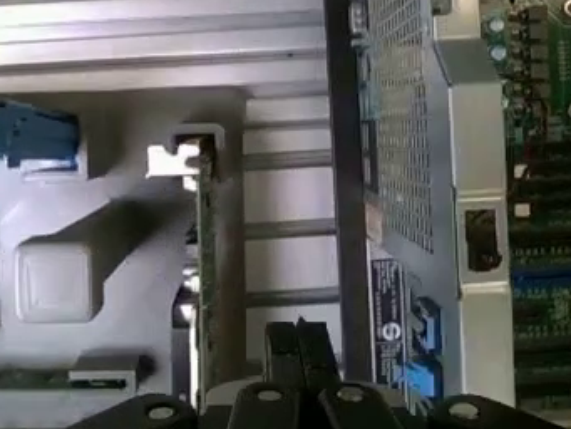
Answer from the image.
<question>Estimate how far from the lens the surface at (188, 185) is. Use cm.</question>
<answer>That's 29.1 cm.</answer>
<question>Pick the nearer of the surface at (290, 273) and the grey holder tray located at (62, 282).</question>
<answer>the grey holder tray located at (62, 282)</answer>
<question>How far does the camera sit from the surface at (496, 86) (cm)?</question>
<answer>Looks like 20.7 cm.</answer>
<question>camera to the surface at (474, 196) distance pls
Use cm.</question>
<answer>21.2 cm or so.</answer>
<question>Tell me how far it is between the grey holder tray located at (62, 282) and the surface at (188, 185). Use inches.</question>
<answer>I get 3.2 in.</answer>
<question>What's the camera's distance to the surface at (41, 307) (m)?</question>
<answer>It's about 0.229 m away.</answer>
